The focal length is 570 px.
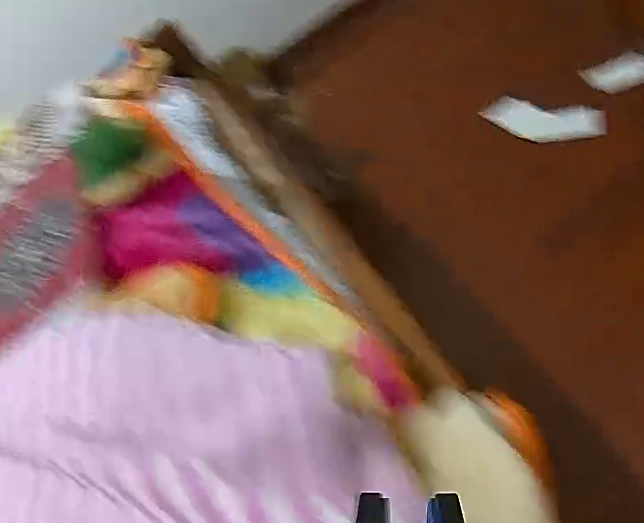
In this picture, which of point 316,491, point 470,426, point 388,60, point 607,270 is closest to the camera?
point 316,491

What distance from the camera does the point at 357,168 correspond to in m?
1.259

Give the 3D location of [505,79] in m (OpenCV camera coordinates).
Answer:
(0.400, -0.430, 1.202)

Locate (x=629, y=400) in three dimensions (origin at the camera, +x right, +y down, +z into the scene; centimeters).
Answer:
(40.1, 17.0, 64.5)

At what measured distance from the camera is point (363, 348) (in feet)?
1.182

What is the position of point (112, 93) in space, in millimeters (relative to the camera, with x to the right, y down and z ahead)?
(-343, -286, 862)

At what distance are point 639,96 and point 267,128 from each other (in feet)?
2.393

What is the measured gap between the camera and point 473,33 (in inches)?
55.44

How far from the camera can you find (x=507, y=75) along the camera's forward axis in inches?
47.69

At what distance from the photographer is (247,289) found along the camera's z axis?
410 millimetres

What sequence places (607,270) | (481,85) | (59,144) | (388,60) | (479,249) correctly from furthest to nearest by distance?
(388,60), (481,85), (479,249), (607,270), (59,144)

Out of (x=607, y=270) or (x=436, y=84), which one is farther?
(x=436, y=84)

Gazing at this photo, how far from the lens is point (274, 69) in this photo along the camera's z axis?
182.1 centimetres

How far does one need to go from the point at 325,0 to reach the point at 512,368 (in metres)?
1.501

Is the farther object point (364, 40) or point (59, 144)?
point (364, 40)

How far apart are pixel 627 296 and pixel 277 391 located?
26.81 inches

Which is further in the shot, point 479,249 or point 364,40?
point 364,40

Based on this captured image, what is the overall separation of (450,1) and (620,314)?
49.15 inches

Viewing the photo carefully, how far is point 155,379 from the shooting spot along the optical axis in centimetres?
25.1

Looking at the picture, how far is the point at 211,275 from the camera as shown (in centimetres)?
39.7

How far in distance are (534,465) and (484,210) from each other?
0.795 metres

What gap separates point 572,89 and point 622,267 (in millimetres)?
489

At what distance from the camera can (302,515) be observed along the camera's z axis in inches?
7.24
